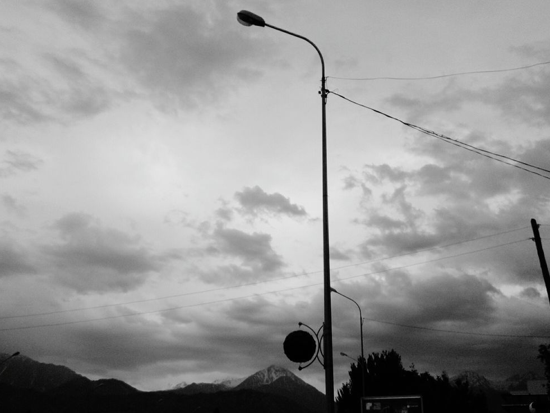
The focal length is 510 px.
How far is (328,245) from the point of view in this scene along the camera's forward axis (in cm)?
1117

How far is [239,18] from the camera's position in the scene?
11866 millimetres

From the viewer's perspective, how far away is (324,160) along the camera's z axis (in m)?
12.5

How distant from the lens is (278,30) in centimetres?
1283

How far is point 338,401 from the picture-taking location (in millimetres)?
70111
